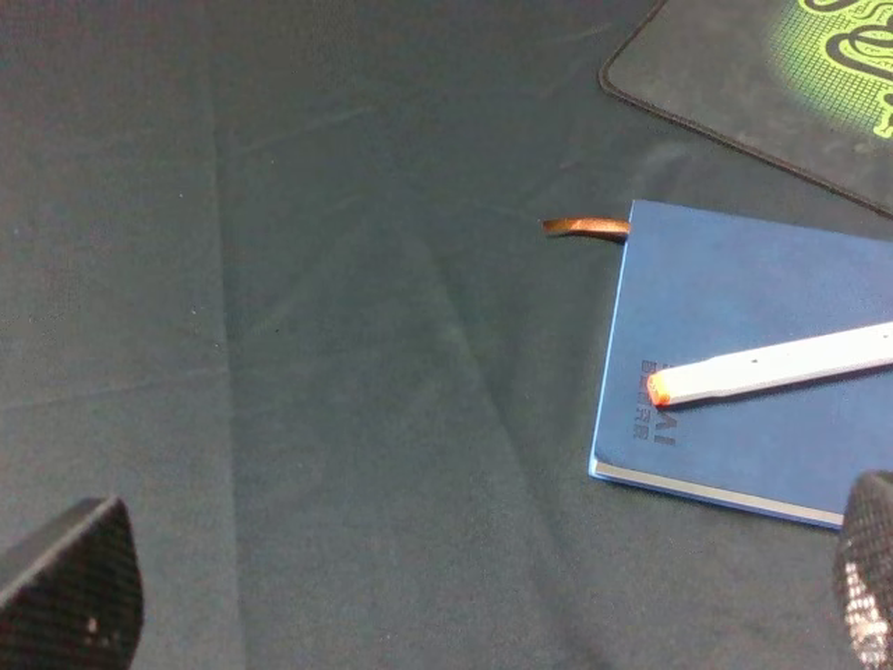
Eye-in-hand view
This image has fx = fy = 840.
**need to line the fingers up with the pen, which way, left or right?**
From what I can see, right.

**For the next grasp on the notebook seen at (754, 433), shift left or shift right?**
Confirmed: right.

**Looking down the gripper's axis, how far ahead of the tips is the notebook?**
That'd be 218 mm.

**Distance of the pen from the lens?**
Maybe 371 mm.

